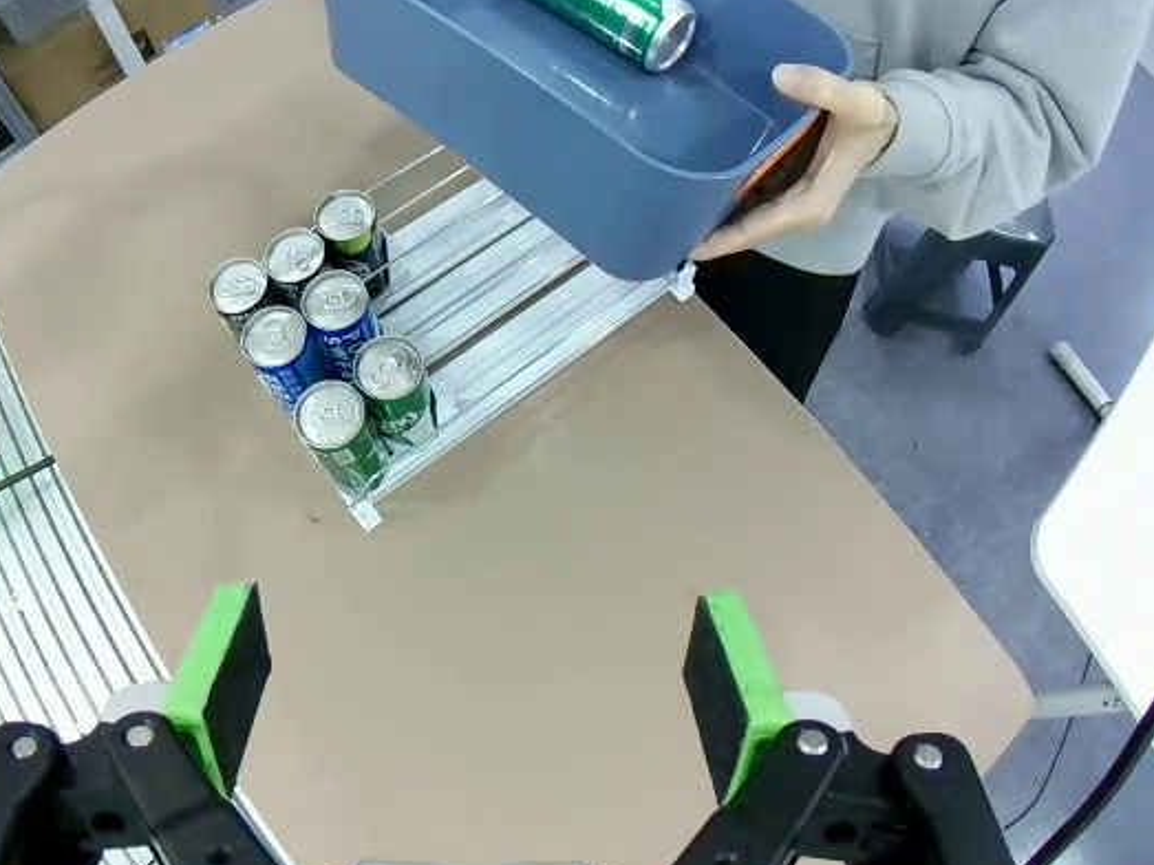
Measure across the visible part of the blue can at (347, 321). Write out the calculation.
True span ≈ 4.7 cm
Opposite edges: (316, 337), (372, 310)
Span in pixels = √((372 - 316)² + (337 - 310)²) = 62 px
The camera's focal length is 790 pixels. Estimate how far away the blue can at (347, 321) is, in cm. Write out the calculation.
Depth = focal length · true span / span in pixels = 790 · 4.7 / 62 = 59.9 cm
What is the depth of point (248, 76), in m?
0.886
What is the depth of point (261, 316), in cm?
59.5
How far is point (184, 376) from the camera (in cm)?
73.8
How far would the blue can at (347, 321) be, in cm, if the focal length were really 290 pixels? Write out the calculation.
Depth = focal length · true span / span in pixels = 290 · 4.7 / 62 = 22.0 cm
